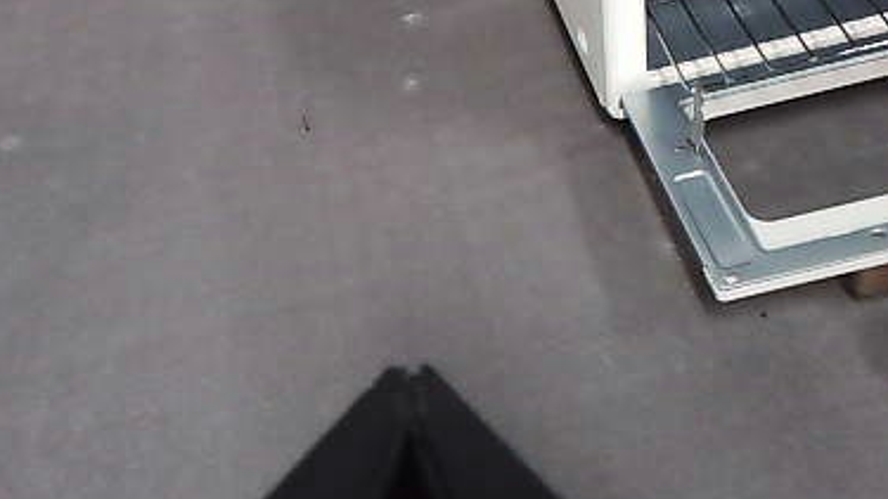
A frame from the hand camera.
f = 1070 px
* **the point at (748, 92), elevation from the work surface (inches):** 1.4
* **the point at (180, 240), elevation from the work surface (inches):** 0.0
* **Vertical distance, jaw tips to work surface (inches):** 14.4
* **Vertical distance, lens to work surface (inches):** 18.7
